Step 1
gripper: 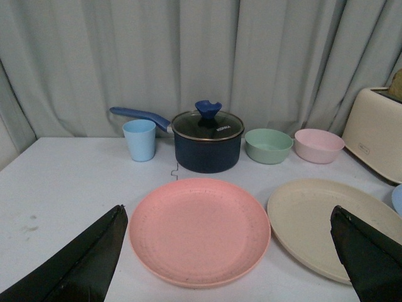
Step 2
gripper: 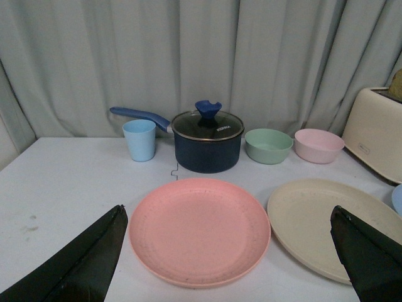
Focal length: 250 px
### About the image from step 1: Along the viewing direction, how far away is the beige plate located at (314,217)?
around 452 millimeters

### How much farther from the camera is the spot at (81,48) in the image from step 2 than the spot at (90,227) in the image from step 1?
467 millimeters

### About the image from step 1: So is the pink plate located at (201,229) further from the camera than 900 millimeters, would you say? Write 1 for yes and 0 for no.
0

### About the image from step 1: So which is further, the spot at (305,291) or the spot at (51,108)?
the spot at (51,108)

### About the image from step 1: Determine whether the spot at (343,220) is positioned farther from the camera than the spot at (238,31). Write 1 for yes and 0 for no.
0

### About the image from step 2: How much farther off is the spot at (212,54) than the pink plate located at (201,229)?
around 141 millimeters

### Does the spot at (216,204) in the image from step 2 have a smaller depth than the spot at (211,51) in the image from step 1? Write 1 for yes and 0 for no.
1

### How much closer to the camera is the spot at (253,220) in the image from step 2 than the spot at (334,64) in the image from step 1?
155 millimeters

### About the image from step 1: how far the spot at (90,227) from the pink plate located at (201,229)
around 366 millimeters

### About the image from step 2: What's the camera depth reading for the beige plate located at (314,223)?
around 437 millimeters

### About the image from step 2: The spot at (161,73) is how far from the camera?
around 599 millimeters

